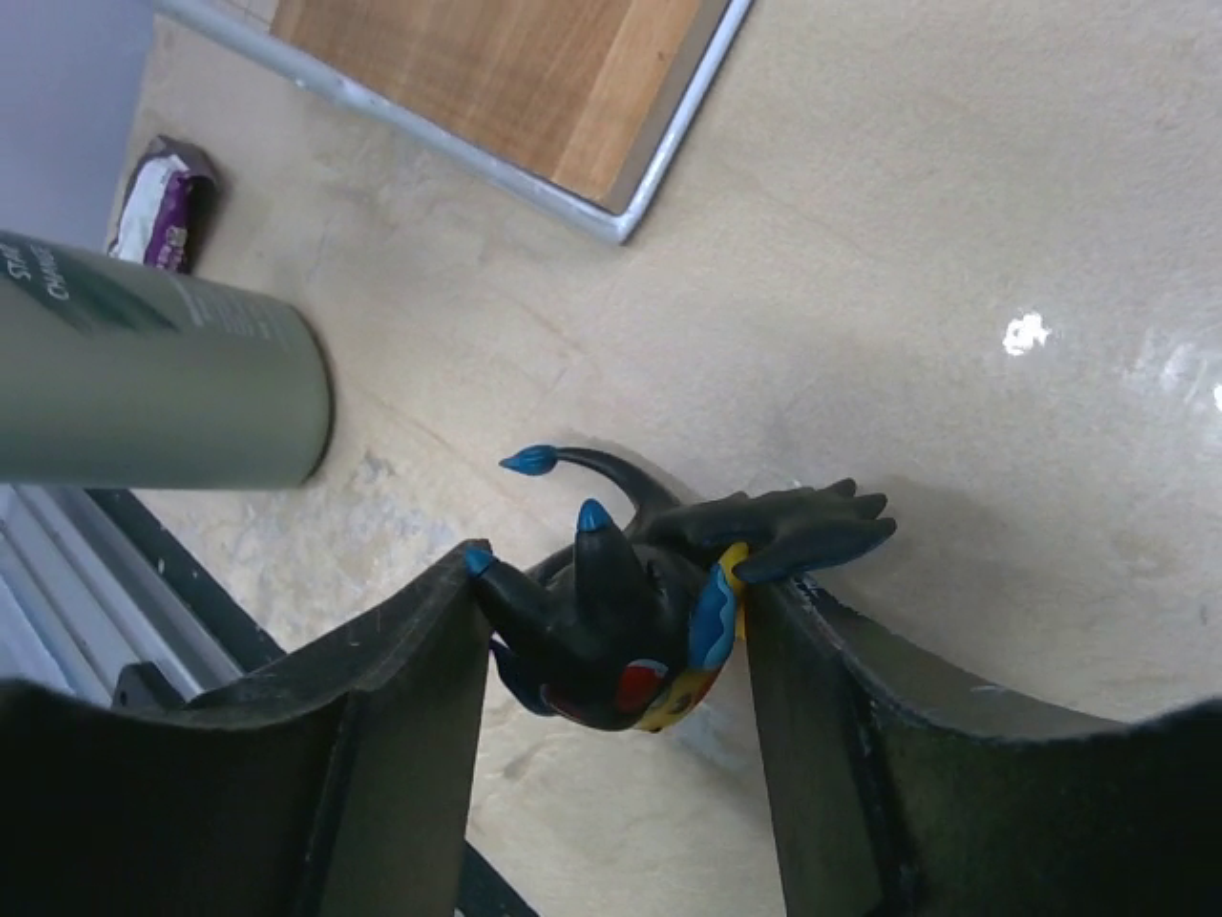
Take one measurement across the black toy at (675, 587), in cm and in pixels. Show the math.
Real size: about 4.1 cm
Edges: (658, 730), (685, 505)
Size in pixels = sqrt((685 - 658)^2 + (730 - 505)^2) = 227 px
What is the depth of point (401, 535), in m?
0.23
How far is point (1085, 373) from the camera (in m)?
0.13
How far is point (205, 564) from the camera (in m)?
0.30
